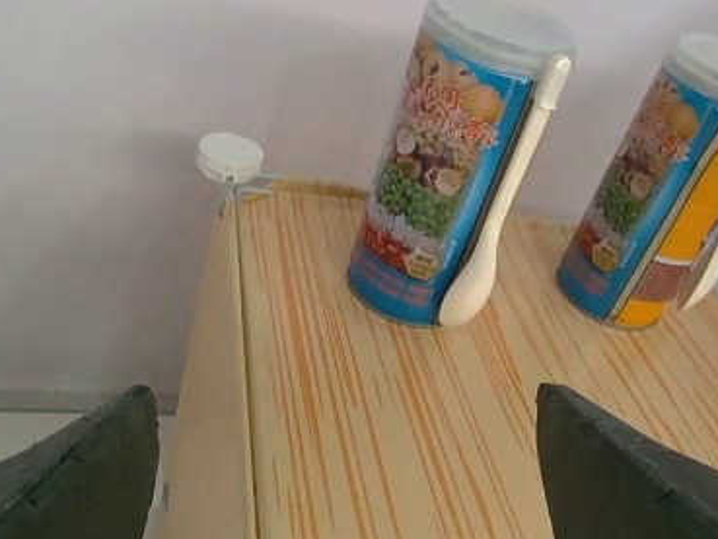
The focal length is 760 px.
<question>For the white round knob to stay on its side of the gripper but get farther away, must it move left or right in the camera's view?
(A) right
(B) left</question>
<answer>B</answer>
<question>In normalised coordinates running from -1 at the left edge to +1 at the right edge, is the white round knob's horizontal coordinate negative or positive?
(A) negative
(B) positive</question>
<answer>A</answer>
